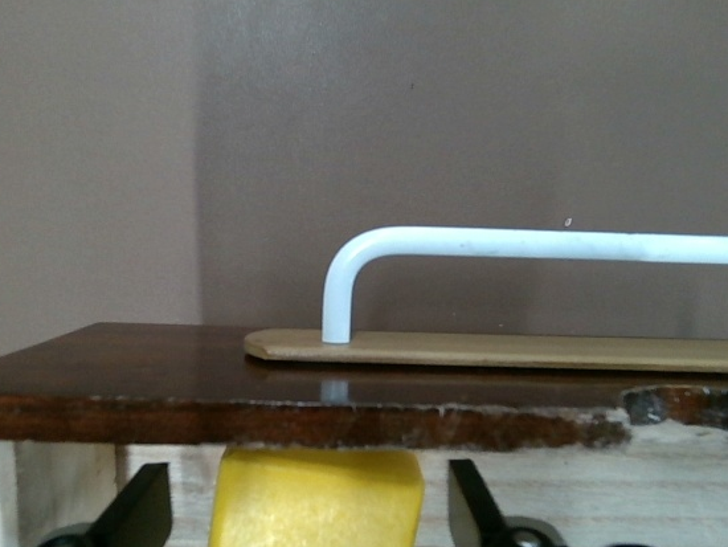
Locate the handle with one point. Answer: (540, 244)
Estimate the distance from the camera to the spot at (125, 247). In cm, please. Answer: From where the picture was taken, the spot at (125, 247) is about 25.6 cm away.
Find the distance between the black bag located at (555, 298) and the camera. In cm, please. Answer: I can't answer that: there isn't a black bag in the photo.
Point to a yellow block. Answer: (315, 523)
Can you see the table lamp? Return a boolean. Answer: False
